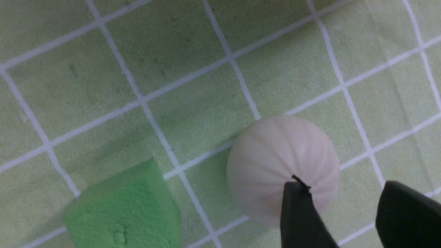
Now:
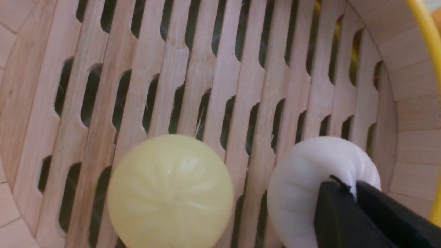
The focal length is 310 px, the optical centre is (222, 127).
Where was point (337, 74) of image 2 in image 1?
out of view
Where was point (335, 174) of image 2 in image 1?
moved
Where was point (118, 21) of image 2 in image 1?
out of view
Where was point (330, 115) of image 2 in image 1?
out of view
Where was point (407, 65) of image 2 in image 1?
out of view
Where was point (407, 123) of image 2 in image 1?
out of view
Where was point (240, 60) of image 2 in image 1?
out of view
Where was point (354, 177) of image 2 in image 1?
moved
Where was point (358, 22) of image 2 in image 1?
out of view
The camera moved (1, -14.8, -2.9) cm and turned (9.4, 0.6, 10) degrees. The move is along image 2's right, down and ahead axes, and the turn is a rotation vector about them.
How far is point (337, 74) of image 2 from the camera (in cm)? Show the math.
Match in image 1: out of view, so can't triangulate
Estimated depth ≈ 18.2 cm
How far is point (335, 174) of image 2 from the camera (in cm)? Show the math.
Match in image 1: it moved, so can't triangulate
Estimated depth ≈ 11.6 cm
